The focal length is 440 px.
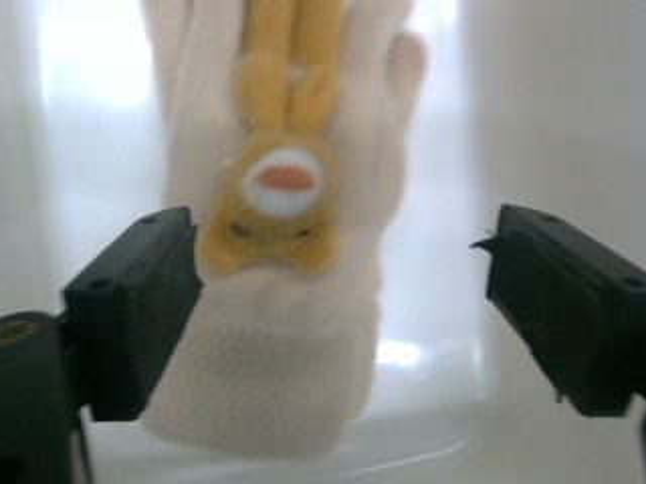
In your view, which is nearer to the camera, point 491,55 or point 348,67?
point 348,67

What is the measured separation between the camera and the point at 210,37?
0.140 metres

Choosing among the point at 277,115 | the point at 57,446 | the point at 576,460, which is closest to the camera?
the point at 57,446

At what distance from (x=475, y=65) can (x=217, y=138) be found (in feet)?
0.426

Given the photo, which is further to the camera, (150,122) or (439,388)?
(439,388)

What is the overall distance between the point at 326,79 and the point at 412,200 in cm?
7.5

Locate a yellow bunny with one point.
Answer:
[277,190]

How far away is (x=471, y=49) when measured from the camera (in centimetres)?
20.1

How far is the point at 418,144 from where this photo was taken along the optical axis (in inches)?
7.75

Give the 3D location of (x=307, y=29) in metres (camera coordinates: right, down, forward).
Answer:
(-0.005, -0.070, 0.143)

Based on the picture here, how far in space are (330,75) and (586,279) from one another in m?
0.102

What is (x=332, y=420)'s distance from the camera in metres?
0.150

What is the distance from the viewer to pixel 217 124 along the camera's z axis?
0.141m

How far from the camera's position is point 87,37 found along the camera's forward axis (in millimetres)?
166

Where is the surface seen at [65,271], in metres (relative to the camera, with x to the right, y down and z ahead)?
(-0.100, 0.011, 0.168)

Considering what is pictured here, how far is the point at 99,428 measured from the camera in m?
0.172

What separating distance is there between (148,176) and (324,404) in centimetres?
11.0

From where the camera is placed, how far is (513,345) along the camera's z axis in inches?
8.33
